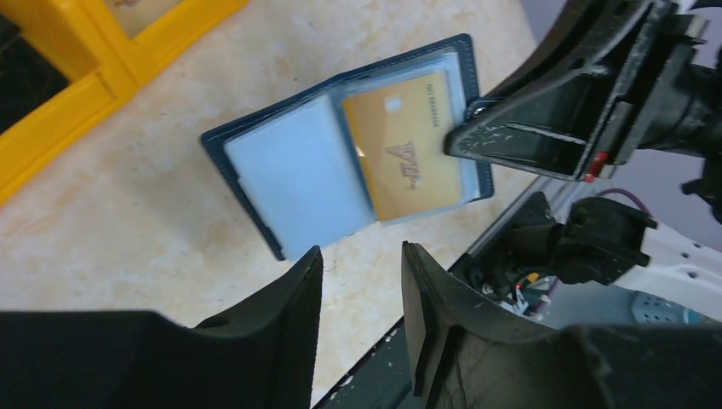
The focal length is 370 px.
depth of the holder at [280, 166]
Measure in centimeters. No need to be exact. 20
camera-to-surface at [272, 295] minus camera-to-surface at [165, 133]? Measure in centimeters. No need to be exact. -19
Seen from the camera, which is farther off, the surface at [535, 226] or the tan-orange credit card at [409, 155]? surface at [535, 226]
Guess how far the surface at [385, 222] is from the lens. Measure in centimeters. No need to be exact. 24
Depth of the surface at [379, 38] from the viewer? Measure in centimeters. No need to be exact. 40
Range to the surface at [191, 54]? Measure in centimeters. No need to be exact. 29
